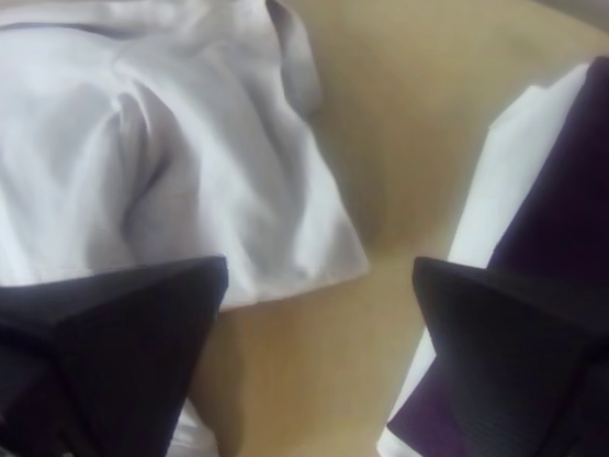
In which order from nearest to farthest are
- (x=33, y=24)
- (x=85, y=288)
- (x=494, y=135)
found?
1. (x=85, y=288)
2. (x=494, y=135)
3. (x=33, y=24)

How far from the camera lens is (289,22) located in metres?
0.184

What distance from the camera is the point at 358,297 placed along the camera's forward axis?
0.550 ft

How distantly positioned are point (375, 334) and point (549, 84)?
159 millimetres

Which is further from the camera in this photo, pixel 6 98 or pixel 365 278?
pixel 6 98

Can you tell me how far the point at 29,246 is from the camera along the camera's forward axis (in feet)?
0.539

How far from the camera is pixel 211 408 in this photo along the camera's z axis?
0.172 m

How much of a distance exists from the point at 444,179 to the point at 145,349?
0.474 feet

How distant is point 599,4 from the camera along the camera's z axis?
27.7cm

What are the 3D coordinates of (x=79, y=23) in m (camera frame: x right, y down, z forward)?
(-0.164, -0.137, 0.204)

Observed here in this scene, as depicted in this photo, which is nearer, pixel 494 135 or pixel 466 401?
pixel 466 401

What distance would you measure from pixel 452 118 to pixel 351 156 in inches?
2.12

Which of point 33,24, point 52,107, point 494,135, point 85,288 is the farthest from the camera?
point 33,24

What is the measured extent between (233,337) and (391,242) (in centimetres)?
8.6

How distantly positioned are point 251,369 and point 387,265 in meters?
0.081

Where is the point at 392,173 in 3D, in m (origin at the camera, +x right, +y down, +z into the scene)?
(0.041, -0.025, 0.170)

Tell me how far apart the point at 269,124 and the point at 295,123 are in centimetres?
1.2

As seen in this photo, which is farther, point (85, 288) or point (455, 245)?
point (455, 245)

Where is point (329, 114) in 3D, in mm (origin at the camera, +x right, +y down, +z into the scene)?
(12, -55, 176)

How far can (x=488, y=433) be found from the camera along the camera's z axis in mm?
72

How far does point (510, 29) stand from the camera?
0.166m

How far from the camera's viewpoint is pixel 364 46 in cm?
17.7

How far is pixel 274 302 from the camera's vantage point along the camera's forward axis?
17.3 centimetres
